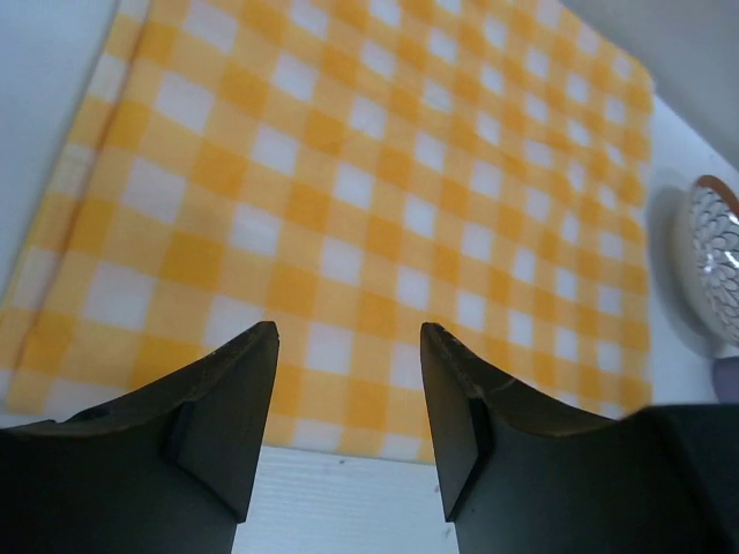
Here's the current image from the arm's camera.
- How far in the gripper's pointing direction does the cloth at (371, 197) lie beyond the fingertips?
A. 9.2 inches B. 5.4 inches C. 3.1 inches
- B
- how far sideways is the cloth from the tool tip
- 0.2 inches to the right
